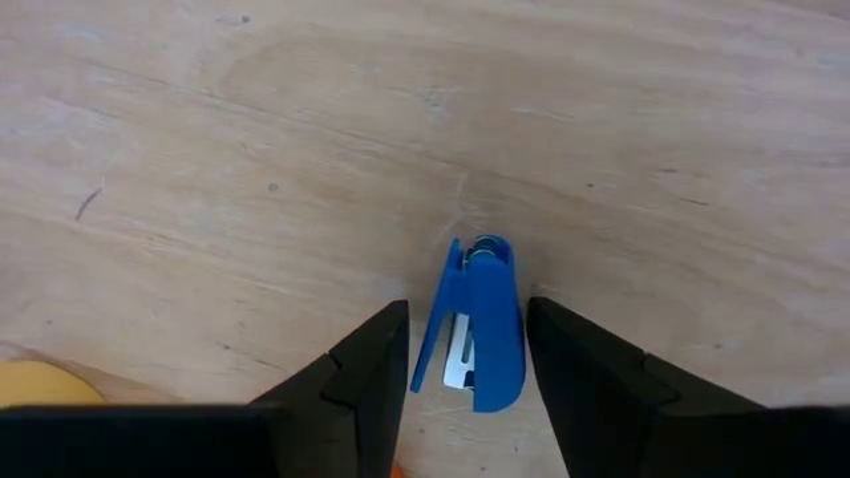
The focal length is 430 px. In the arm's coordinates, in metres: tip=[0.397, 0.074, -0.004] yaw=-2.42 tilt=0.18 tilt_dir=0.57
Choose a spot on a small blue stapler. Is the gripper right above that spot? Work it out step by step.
Small blue stapler: at (481, 331)
Spot straight below the gripper: (468, 313)
Offset right in the picture: about 0.004 m
Offset up in the picture: about 0.003 m
Picture right, in the arm's axes = (cos(yaw), sin(yaw)) = (cos(-2.42), sin(-2.42)) = (-0.751, -0.661)
Picture up, in the arm's axes = (-sin(yaw), cos(yaw)) = (0.661, -0.751)
Move = offset right * picture right + offset up * picture up = 0.004 * (-0.751, -0.661) + 0.003 * (0.661, -0.751) = (-0.001, -0.005) m
Target = tip + move = (0.397, 0.074) + (-0.001, -0.005) = (0.396, 0.069) m
Distance to move = sqrt((-0.001)^2 + (-0.005)^2) = 0.005 m
Lined up (within 0.02 m)? 0.005 < 0.02, so yes
